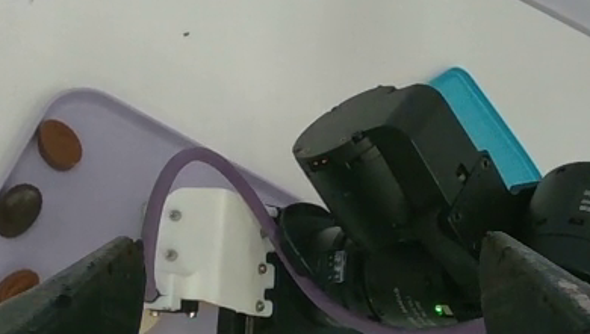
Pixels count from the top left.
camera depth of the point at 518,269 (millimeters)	118
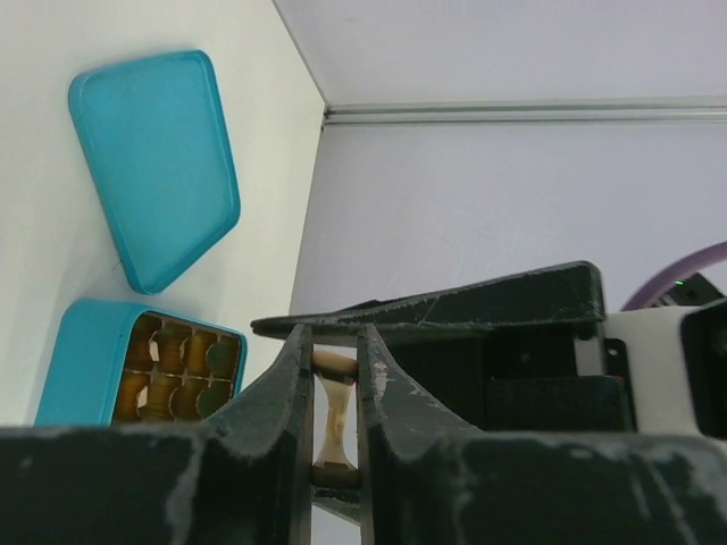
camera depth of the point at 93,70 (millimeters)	346
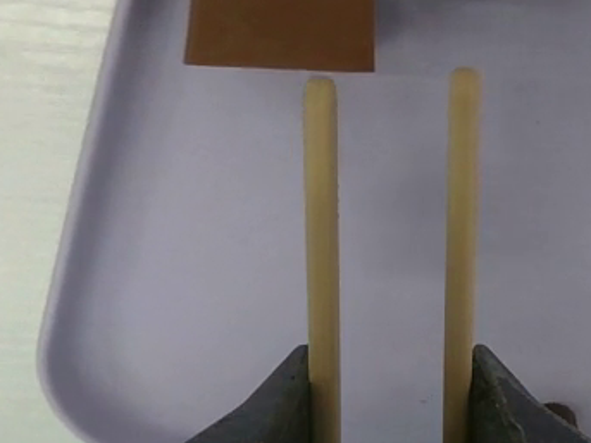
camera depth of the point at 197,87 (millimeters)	166
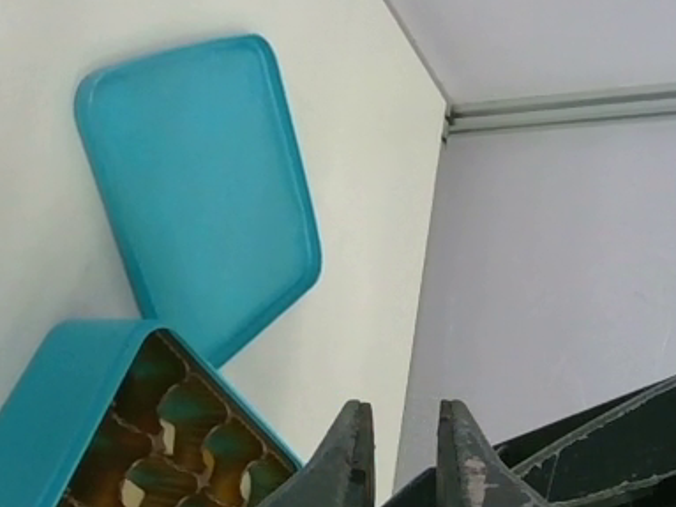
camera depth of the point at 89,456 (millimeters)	352
